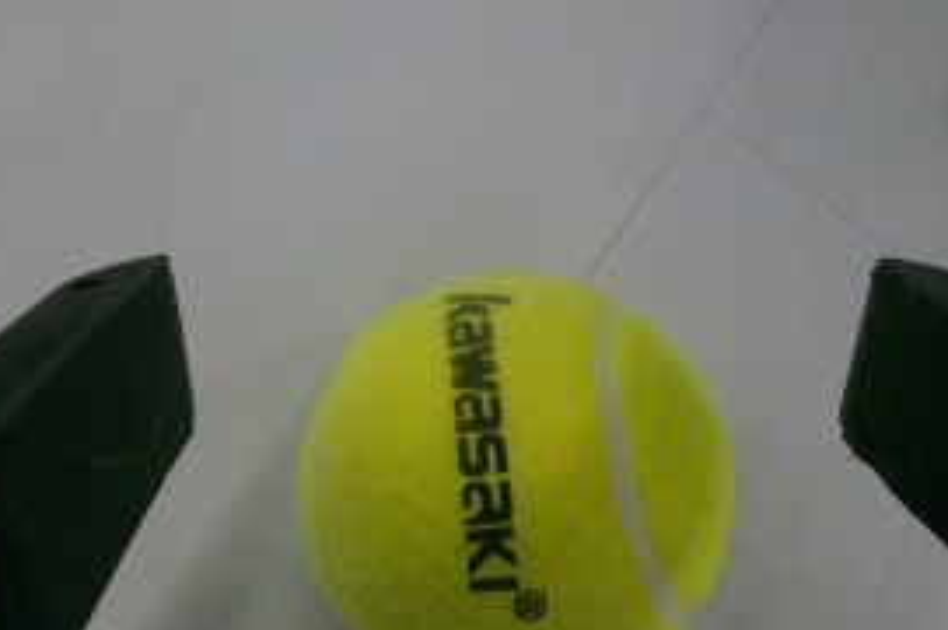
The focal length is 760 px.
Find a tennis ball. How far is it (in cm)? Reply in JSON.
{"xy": [515, 467], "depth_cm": 9.0}
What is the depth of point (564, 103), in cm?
18.3
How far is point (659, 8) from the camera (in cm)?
19.8
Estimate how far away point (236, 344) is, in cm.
15.1
